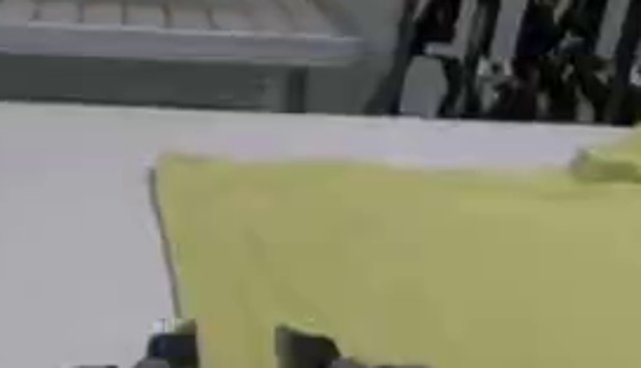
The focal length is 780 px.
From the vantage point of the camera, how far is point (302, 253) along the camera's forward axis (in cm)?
38.5

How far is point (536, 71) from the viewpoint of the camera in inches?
44.85

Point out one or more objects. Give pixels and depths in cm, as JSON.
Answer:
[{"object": "shirt", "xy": [545, 281], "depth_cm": 39.8}]

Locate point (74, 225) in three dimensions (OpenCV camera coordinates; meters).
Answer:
(-0.124, 0.021, 0.377)

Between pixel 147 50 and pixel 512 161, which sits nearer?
pixel 512 161

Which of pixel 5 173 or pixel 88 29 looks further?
pixel 88 29

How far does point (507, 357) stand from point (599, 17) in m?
1.026

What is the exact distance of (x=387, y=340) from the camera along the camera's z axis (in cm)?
33.0

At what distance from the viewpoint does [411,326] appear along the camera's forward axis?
1.124 ft

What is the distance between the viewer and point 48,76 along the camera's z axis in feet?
4.135

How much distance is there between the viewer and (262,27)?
1.056 meters

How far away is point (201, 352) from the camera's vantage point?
0.303 m

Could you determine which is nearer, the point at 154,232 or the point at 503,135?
the point at 154,232

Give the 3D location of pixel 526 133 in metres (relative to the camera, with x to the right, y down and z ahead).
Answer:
(0.147, -0.038, 0.598)

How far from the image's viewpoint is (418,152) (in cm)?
53.5

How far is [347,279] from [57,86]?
40.69 inches

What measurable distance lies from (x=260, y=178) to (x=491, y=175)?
15.1cm

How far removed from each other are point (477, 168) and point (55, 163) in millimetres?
267
